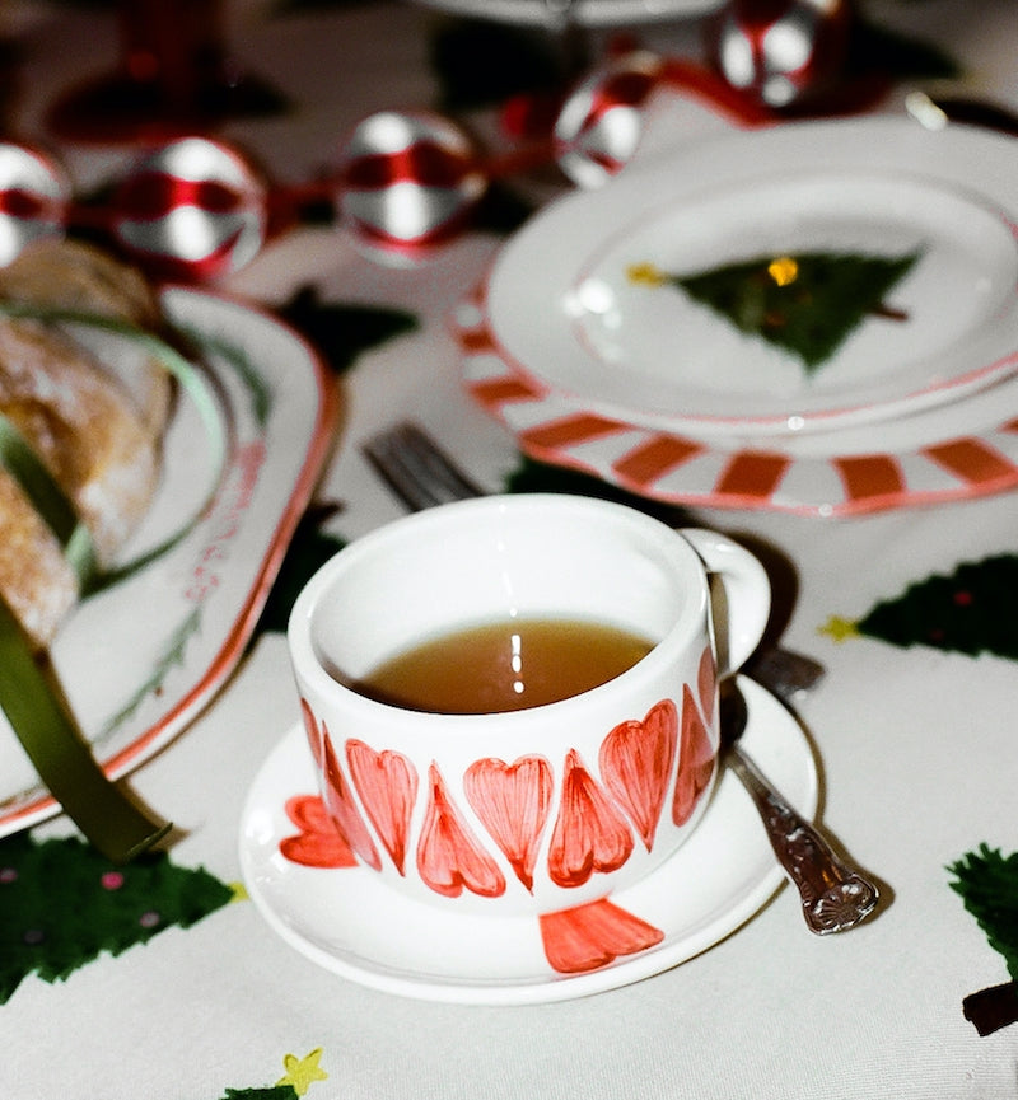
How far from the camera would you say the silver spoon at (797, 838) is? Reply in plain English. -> 0.496 m from the camera.
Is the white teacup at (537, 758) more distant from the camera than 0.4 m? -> yes
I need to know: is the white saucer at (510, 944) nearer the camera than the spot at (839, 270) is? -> yes
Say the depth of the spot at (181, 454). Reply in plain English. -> Estimated at 0.729 m.
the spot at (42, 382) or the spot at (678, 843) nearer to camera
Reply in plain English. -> The spot at (678, 843) is nearer.
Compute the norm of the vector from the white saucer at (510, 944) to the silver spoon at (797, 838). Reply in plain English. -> Close to 0.076 m.
